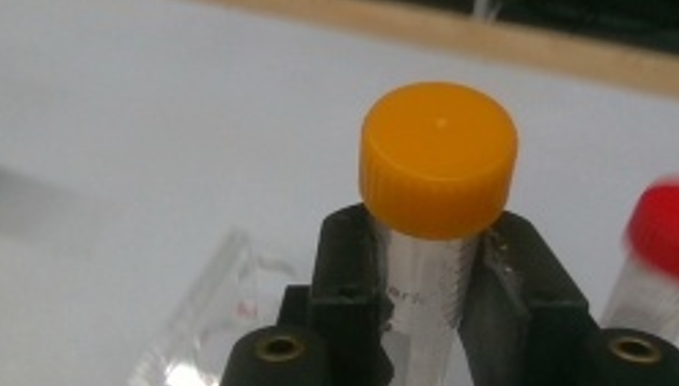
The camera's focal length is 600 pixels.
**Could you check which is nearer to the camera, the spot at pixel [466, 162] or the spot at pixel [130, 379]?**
spot at pixel [466, 162]

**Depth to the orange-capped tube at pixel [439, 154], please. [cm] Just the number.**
6.2

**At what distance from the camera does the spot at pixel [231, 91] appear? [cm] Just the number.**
37.8

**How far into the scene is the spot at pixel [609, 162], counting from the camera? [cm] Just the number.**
32.0

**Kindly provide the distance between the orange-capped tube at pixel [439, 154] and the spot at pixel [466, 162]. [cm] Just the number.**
0.3

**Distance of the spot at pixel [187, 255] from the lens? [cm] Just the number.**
27.4

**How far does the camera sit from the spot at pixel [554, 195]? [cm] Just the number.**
30.1

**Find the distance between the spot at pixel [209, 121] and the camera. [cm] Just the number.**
35.3

